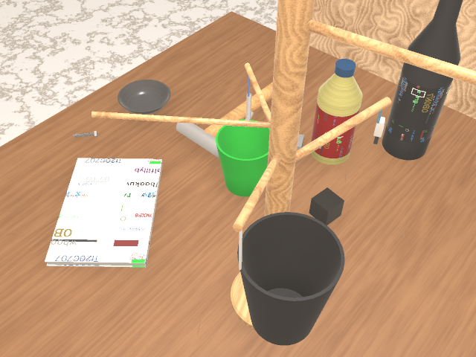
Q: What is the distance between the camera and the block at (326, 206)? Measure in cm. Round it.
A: 76 centimetres
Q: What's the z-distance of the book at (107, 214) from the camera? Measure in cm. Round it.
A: 78 centimetres
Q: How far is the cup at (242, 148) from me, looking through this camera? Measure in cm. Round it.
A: 83 centimetres
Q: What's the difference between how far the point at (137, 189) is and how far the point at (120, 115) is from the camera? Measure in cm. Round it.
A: 35 centimetres
